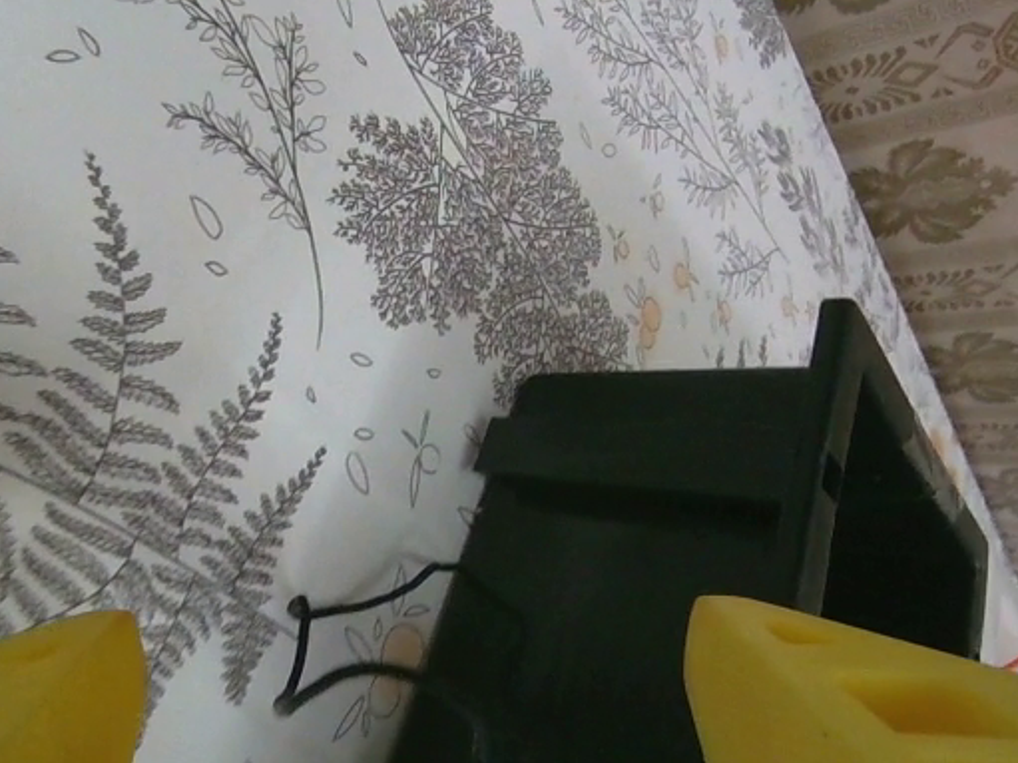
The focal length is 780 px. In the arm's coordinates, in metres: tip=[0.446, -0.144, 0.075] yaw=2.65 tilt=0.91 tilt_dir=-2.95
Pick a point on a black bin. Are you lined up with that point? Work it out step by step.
Black bin: at (650, 556)
Where the gripper would land if lowered vertically: (181, 575)
Offset right in the image: about 0.068 m
Offset up in the image: about 0.000 m
Image right, in the arm's axes = (cos(yaw), sin(yaw)) = (cos(2.65), sin(2.65)) = (-0.882, 0.472)
Image up, in the arm's axes = (-sin(yaw), cos(yaw)) = (-0.472, -0.882)
Move = offset right * image right + offset up * image up = 0.068 * (-0.882, 0.472) + 0.000 * (-0.472, -0.882) = (-0.060, 0.032) m
New position = tip + move = (0.446, -0.144) + (-0.060, 0.032) = (0.386, -0.112) m
Length of the move = sqrt((-0.060)^2 + 0.032^2) = 0.068 m
Lined up (within 0.02 m)? 0.068 >= 0.02, so no
